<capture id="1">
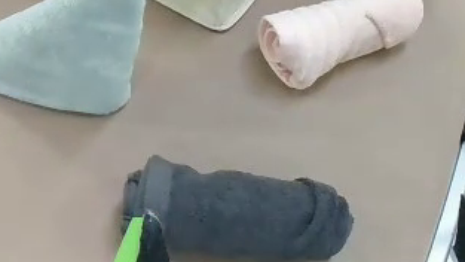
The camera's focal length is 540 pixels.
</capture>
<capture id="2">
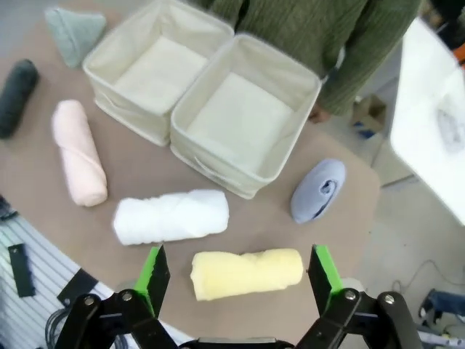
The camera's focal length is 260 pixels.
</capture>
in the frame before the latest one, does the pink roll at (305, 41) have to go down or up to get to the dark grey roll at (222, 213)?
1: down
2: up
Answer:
1
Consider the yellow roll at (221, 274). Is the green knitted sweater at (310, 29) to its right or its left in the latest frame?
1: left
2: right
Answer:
2
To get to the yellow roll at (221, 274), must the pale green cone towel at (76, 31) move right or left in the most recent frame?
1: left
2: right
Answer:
2
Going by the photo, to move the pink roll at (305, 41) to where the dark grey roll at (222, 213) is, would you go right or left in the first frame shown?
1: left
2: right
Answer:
1
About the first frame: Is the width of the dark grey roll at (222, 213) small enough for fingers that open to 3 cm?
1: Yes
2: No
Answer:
2
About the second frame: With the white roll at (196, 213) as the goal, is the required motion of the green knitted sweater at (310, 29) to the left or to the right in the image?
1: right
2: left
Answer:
2
